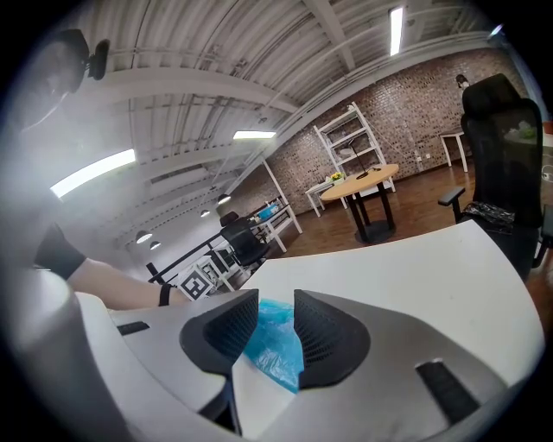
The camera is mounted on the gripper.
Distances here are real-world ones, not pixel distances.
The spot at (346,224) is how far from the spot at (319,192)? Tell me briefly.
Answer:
Approximately 1.88 metres.
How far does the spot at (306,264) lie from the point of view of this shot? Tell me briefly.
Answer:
Approximately 0.46 metres.
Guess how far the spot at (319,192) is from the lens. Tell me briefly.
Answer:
3.80 metres, roughly.
